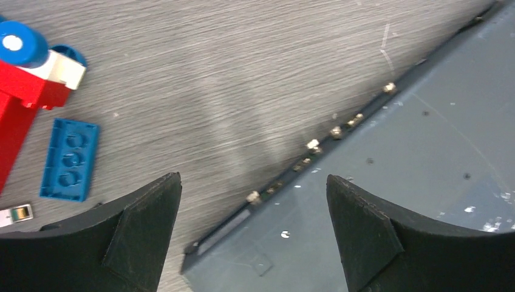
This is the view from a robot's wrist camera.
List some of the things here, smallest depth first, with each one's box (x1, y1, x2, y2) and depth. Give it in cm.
- blue round toy brick: [0, 21, 49, 68]; 16.4 cm
- white toy brick: [18, 50, 86, 90]; 18.7 cm
- blue round toy brick: [50, 44, 87, 68]; 20.6 cm
- blue toy brick: [39, 119, 100, 202]; 21.1 cm
- dark gray flat panel: [185, 4, 515, 292]; 22.8 cm

